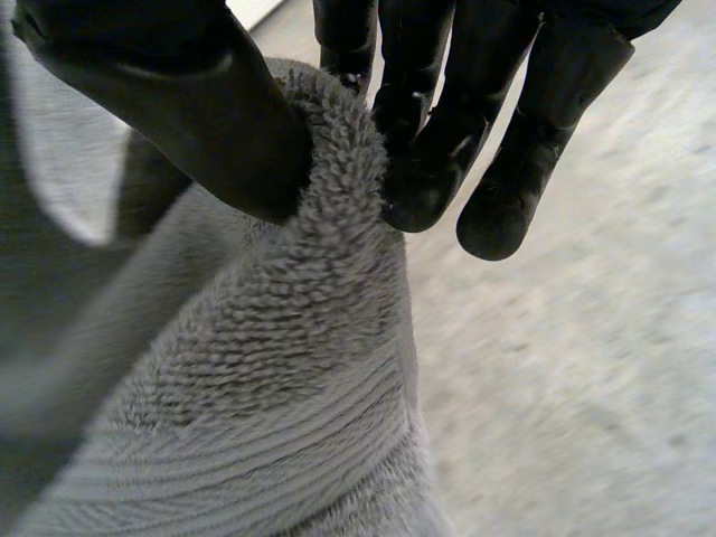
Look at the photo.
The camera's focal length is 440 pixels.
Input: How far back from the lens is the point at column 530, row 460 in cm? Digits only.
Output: 49.4
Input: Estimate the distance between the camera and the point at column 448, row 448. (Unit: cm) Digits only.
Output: 51.6
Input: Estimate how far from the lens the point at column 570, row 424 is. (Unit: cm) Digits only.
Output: 50.1
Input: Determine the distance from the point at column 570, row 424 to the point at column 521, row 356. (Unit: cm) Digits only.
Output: 9.1
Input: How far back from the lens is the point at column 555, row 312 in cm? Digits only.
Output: 55.6
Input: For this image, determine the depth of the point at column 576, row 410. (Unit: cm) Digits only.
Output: 50.5
